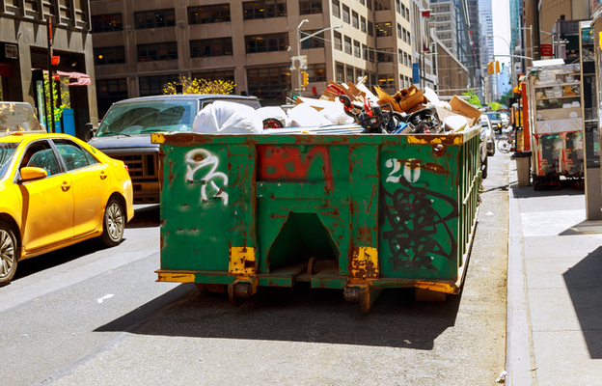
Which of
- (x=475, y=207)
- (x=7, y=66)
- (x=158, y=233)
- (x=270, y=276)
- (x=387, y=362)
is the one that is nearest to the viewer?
(x=387, y=362)

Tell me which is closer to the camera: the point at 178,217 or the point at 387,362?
the point at 387,362

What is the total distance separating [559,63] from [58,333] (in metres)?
12.7

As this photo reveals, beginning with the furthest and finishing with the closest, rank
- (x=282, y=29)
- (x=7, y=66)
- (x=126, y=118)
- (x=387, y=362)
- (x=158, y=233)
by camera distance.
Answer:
(x=282, y=29), (x=7, y=66), (x=126, y=118), (x=158, y=233), (x=387, y=362)

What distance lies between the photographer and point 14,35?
31828 mm

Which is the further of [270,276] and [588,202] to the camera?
[588,202]

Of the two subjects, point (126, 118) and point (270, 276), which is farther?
point (126, 118)

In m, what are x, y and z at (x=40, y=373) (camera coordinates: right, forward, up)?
(-1.86, 4.78, -1.29)

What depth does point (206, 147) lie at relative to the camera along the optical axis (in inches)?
243

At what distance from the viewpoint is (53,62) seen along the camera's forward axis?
2972 cm

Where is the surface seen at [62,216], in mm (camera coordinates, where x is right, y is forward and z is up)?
(-3064, 8602, -303)

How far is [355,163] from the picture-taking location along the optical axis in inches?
230

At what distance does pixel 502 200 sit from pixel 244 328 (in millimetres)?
10301

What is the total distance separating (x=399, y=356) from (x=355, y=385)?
27.3 inches

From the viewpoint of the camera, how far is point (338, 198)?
19.4 ft

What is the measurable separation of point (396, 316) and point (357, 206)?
1.08 m

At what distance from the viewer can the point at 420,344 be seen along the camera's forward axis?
5262mm

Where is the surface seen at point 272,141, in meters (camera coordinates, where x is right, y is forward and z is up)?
(-0.25, 5.99, 0.46)

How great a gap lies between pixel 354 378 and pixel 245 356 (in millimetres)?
926

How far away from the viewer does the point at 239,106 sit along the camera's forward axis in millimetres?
6695

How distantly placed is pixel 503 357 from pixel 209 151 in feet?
10.1

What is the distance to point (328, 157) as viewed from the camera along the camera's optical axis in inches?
233

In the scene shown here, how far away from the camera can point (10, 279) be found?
25.5ft
